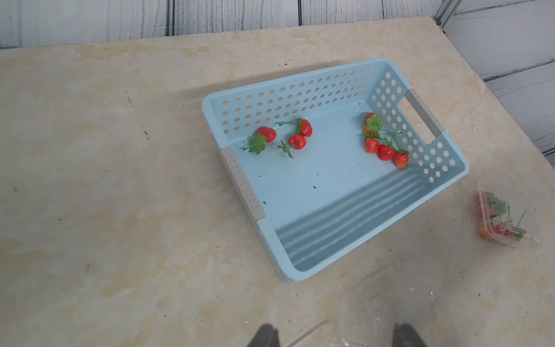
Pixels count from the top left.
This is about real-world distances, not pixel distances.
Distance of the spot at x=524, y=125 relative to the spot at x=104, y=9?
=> Approximately 0.848 m.
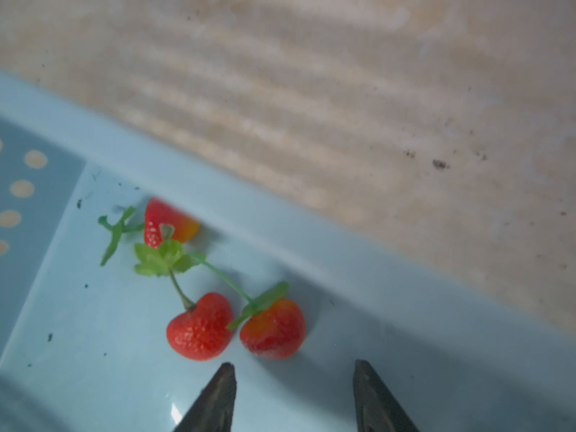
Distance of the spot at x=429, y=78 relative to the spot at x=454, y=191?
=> Approximately 0.045 m.
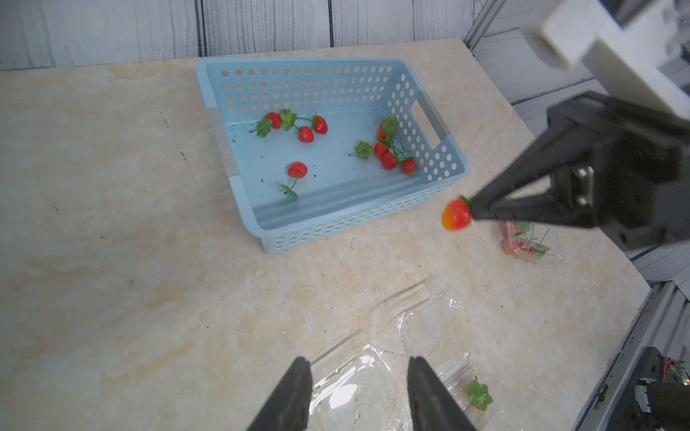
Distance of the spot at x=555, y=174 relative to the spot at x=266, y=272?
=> Approximately 0.274 m.
